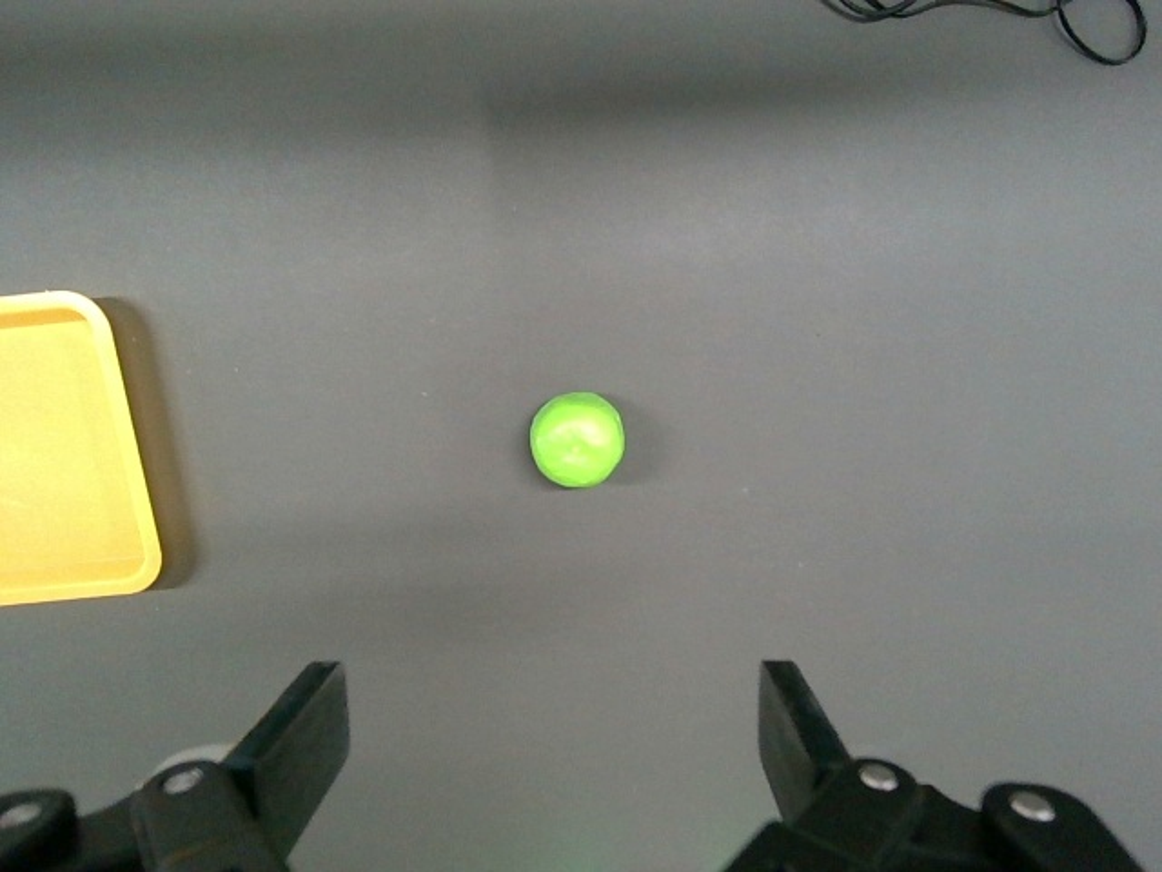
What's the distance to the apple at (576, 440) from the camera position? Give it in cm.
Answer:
54.7 centimeters
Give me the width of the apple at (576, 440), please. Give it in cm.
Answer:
7.7 centimeters
